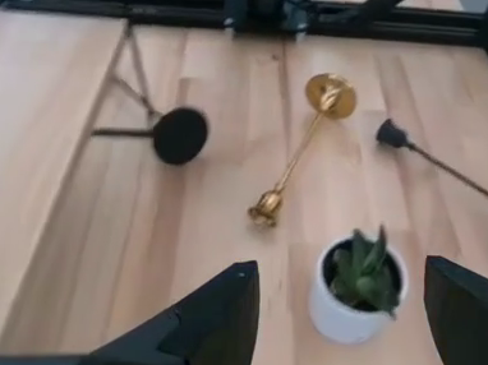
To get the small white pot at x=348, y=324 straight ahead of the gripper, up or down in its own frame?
down
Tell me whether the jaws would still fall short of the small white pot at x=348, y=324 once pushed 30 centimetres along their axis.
no
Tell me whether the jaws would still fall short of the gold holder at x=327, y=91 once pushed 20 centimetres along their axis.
yes
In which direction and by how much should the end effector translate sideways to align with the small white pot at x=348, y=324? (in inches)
0.9 inches right
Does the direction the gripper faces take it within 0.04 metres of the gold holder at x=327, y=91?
yes
